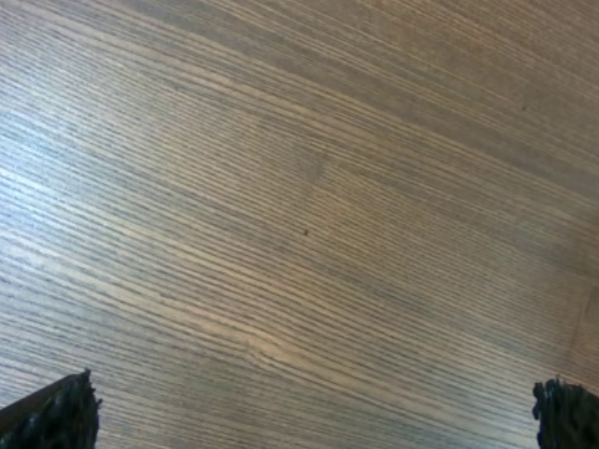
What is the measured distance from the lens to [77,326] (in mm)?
198

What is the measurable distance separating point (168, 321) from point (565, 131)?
0.23 metres

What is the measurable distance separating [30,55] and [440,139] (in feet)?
0.62

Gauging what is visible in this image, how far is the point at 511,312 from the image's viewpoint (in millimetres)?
238

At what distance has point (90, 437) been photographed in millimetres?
95

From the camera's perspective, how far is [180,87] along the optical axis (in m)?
0.22

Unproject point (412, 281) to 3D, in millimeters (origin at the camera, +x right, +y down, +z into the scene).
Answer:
(55, 28, 229)

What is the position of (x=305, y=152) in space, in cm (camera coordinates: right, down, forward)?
(0.3, -3.4, 22.5)

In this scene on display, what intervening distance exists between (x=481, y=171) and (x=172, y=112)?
0.506ft

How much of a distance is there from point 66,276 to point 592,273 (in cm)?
26.0

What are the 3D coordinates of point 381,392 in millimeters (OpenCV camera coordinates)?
(39, 79, 220)

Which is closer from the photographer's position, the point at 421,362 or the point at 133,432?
the point at 133,432

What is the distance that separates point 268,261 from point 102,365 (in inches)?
3.17

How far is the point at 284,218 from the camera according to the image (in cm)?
22.0

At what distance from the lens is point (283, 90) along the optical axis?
0.743ft

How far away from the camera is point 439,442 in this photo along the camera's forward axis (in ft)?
0.73

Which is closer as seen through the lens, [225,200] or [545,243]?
[225,200]

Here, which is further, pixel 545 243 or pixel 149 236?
pixel 545 243

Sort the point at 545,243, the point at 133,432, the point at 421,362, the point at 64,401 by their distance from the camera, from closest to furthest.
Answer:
the point at 64,401 → the point at 133,432 → the point at 421,362 → the point at 545,243

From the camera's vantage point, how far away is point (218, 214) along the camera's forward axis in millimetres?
214

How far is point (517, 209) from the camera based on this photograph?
245mm

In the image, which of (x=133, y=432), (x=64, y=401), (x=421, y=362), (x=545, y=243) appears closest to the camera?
(x=64, y=401)

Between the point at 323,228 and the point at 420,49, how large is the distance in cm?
10.7
